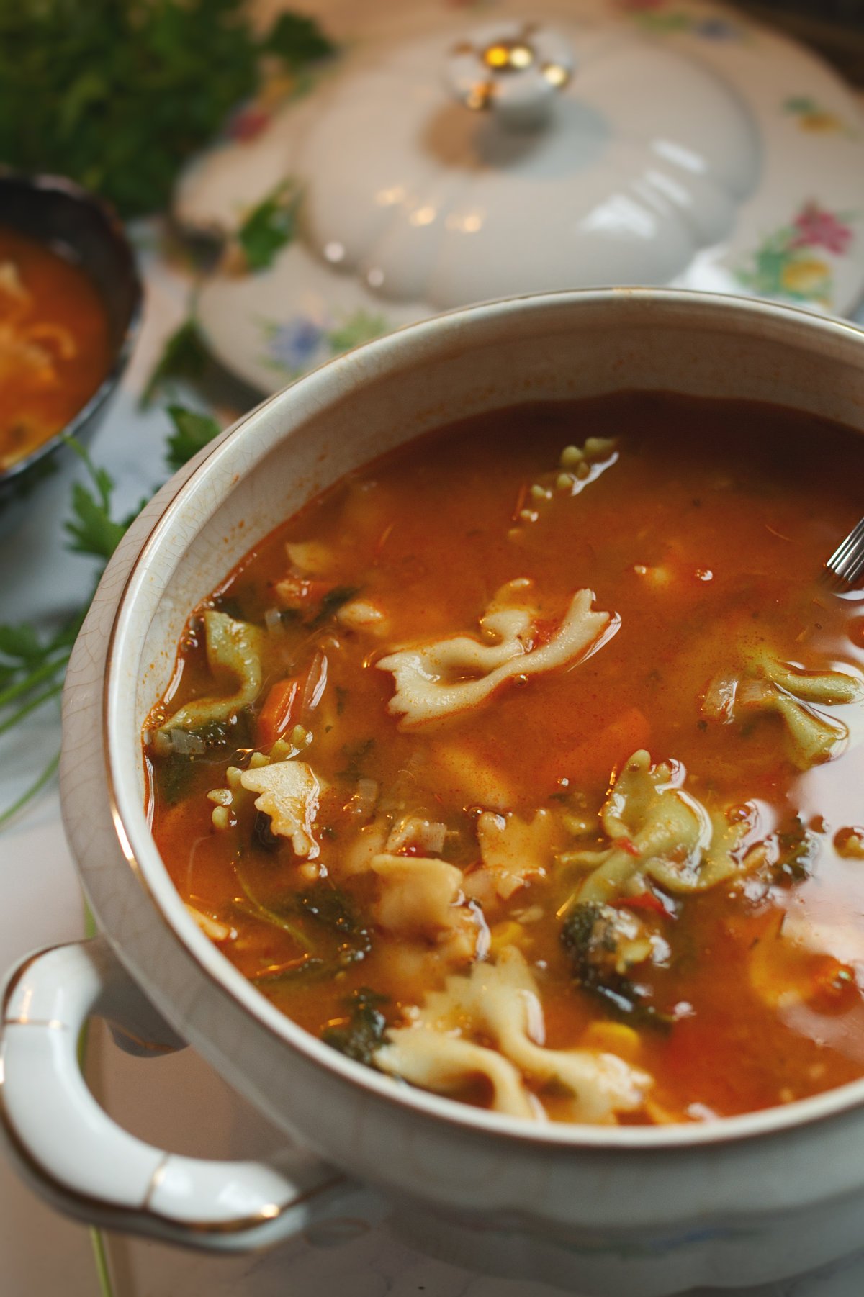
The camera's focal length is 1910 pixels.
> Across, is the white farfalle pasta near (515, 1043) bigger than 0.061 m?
no
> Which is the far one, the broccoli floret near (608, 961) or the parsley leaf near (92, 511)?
Probably the parsley leaf.
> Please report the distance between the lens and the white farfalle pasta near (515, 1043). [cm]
Close to 31.4 cm.
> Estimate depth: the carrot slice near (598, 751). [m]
Depth: 0.351 m.
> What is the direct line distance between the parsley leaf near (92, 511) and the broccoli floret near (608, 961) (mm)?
164 mm or so.
